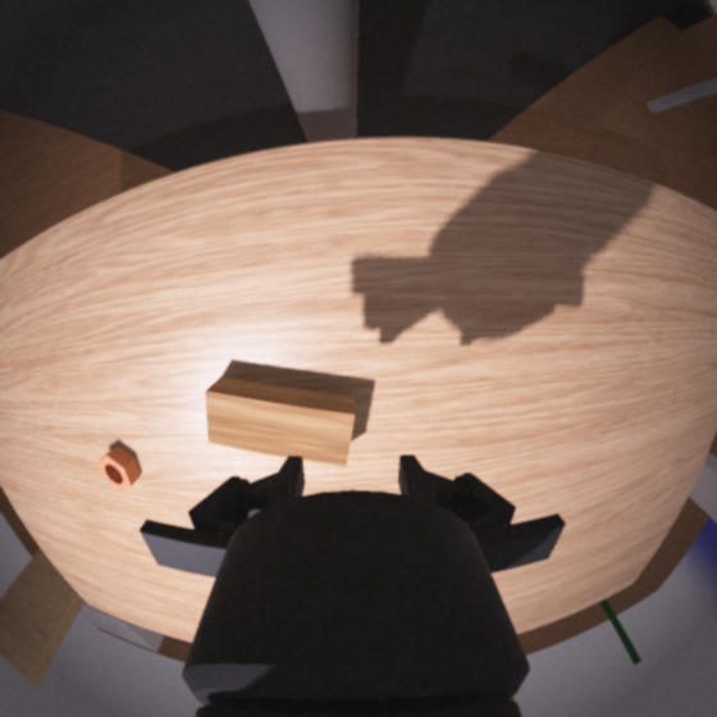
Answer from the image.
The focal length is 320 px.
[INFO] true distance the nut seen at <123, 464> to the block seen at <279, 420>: 15 centimetres
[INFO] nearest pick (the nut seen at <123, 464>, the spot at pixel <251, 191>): The spot at pixel <251, 191>
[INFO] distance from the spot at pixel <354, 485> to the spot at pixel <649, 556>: 55 centimetres
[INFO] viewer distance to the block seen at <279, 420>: 17 centimetres
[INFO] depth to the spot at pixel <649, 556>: 29 centimetres
